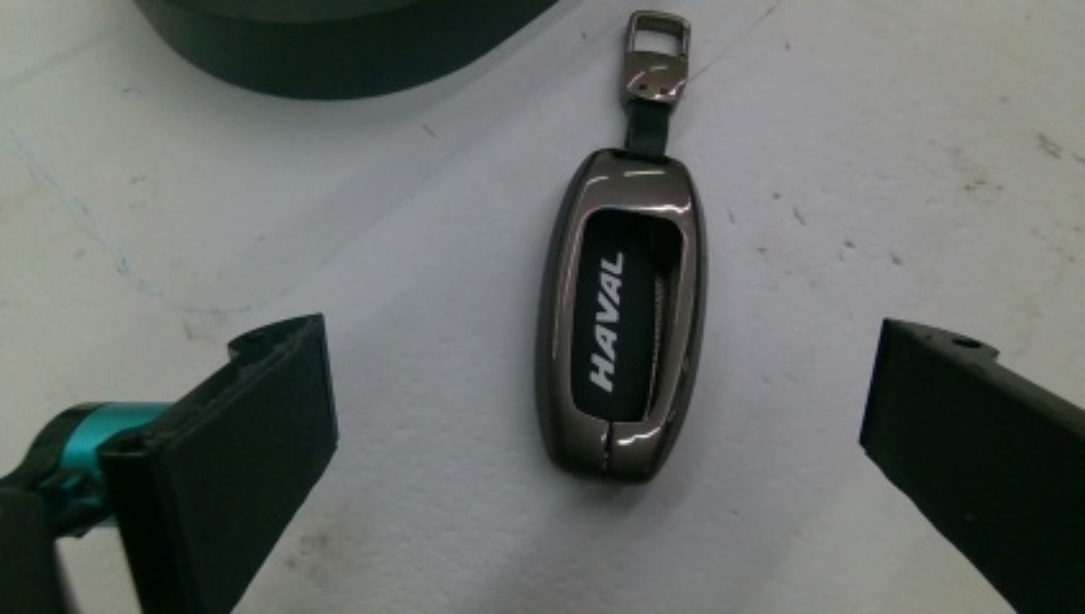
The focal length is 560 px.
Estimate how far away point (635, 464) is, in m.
0.128
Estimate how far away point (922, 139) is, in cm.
18.1
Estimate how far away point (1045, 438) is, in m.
0.064
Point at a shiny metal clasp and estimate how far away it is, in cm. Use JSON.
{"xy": [656, 70], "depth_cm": 17.6}
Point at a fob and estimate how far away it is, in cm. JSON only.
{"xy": [623, 280], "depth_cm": 14.6}
